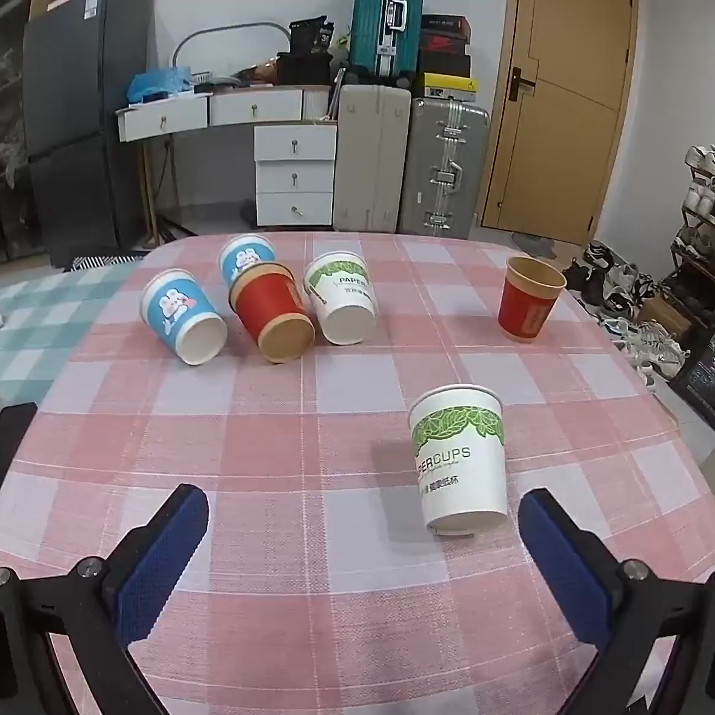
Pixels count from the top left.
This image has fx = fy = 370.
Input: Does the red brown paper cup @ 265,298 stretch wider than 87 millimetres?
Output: No.
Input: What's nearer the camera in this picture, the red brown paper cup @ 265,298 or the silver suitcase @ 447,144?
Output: The red brown paper cup.
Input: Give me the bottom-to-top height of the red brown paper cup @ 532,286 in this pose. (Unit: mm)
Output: Approx. 84 millimetres.
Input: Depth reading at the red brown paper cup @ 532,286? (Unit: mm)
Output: Approx. 363 millimetres.
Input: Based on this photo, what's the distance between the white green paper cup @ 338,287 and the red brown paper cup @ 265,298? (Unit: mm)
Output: Approx. 73 millimetres.
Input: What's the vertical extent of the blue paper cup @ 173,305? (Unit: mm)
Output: Approx. 68 millimetres.
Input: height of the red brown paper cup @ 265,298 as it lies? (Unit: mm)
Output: Approx. 67 millimetres.
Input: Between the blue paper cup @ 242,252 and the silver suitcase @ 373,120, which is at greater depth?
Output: The silver suitcase.
